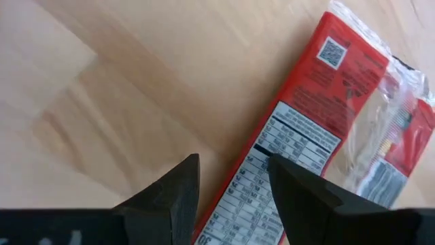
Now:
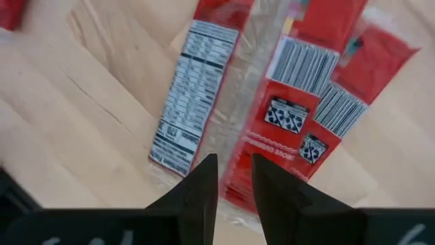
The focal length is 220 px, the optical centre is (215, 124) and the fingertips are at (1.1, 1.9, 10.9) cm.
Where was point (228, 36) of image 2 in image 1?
[327, 142]
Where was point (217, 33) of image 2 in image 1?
[314, 134]
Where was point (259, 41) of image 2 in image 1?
[356, 160]
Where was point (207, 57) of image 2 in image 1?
[297, 161]
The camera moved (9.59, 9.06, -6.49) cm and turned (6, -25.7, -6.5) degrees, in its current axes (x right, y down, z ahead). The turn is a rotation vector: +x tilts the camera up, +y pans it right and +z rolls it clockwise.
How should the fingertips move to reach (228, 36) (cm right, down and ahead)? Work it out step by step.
In image 1: (327, 142)
Lens distortion: small
With the camera's turn undone = (327, 142) rotated by (-6, 25.7, 6.5) degrees = (502, 207)
Parallax in x = 502 − 228 = 274 px
Pixels from centre = 502 − 215 = 287 px
Depth = (focal length × move right − pixels from centre × move ahead) ÷ parallax = (220 × 9.59 − 287 × (-6.49)) ÷ 274 = (2109.8 − (-1862.63)) ÷ 274 = 3972.43 ÷ 274 = 14.5 cm
Right of the camera = (x − centre x) × depth ÷ focal length = (228 − 215) × 14.5 ÷ 220 = 0.9 cm
Down from the camera = (y − centre y) × depth ÷ focal length = (36 − 124) × 14.5 ÷ 220 = -5.8 cm
Offset = (right, down, depth) − fingertips = (0.9, -5.8, 14.5) − (1.1, 1.9, 10.9) = (-0.2, -7.7, 3.6) cm
Between the fingers? no
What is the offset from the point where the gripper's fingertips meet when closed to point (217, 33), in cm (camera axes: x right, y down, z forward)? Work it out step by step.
In image 1: (314, 134)
Lens distortion: small
With the camera's turn undone = (314, 134) rotated by (-6, 25.7, 6.5) degrees = (475, 190)
Parallax in x = 475 − 217 = 258 px
Pixels from centre = 475 − 215 = 260 px
Depth = (focal length × move right − pixels from centre × move ahead) ÷ parallax = (220 × 9.59 − 260 × (-6.49)) ÷ 258 = (2109.8 − (-1687.4)) ÷ 258 = 3797.2 ÷ 258 = 14.7 cm
Right of the camera = (x − centre x) × depth ÷ focal length = (217 − 215) × 14.7 ÷ 220 = 0.1 cm
Down from the camera = (y − centre y) × depth ÷ focal length = (33 − 124) × 14.7 ÷ 220 = -6.1 cm
Offset = (right, down, depth) − fingertips = (0.1, -6.1, 14.7) − (1.1, 1.9, 10.9) = (-1.0, -8.0, 3.8) cm
Between the fingers? no
